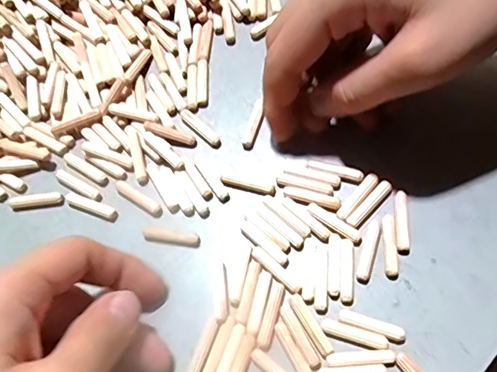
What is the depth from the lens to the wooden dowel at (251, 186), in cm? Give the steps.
Edges: (220, 178), (275, 191)
True size across the view ≈ 2.9 cm
Size in the image = √((275 − 220)² + (191 − 178)²) = 57 px
Focal length ≈ 480 px
Depth = focal length × true size ÷ size in the image = 480 × 2.9 ÷ 57 = 24.4 cm
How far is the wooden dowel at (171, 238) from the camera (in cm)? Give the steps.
Edges: (142, 233), (200, 241)
True size across the view ≈ 3.0 cm
Size in the image = √((200 − 142)² + (241 − 233)²) = 59 px
Depth = focal length × true size ÷ size in the image = 480 × 3.0 ÷ 59 = 24.4 cm
